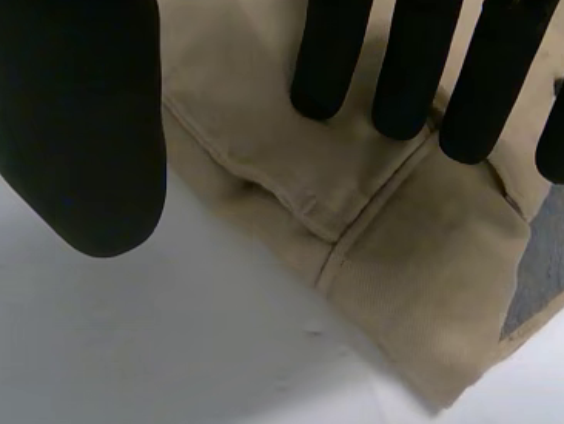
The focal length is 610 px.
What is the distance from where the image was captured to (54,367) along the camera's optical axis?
0.352ft

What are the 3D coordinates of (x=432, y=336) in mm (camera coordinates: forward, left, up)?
(142, -36, -30)

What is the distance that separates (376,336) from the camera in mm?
140

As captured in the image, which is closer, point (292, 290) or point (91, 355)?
point (91, 355)

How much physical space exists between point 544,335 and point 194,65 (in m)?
0.125

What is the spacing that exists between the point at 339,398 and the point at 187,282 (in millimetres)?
41

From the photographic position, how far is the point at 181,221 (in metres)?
0.134

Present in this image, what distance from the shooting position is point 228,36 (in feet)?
0.505

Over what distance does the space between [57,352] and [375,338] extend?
0.069 meters

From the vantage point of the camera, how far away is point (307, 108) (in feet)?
0.483

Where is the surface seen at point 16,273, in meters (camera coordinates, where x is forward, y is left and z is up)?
(0.113, 0.047, -0.011)

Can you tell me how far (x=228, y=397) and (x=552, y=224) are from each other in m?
0.136

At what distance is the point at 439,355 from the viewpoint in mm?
141

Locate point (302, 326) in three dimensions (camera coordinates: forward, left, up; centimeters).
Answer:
(13.4, -0.5, -2.5)

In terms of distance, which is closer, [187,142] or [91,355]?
[91,355]

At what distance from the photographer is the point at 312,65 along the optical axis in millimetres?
143

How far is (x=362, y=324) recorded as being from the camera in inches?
5.52

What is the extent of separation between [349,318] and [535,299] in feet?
0.234

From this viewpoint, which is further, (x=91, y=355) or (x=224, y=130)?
(x=224, y=130)

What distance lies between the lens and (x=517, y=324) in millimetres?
167
